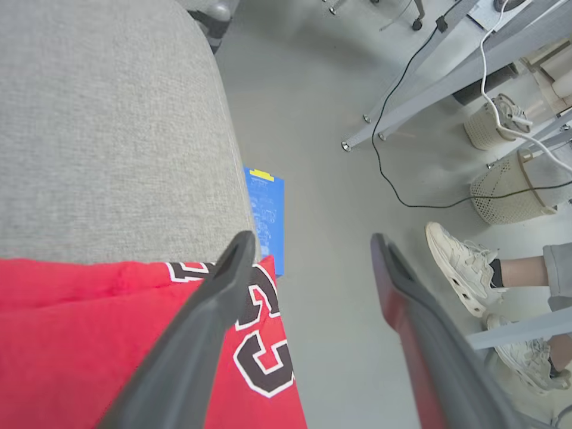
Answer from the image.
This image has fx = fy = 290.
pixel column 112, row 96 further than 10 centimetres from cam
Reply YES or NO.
YES
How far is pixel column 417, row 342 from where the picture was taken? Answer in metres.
roughly 0.068 metres
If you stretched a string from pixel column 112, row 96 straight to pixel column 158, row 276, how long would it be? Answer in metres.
roughly 0.146 metres
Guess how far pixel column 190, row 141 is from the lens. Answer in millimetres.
roughly 266 millimetres
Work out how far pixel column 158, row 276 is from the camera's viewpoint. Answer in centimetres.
roughly 20.4 centimetres
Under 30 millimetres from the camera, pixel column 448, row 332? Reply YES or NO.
NO
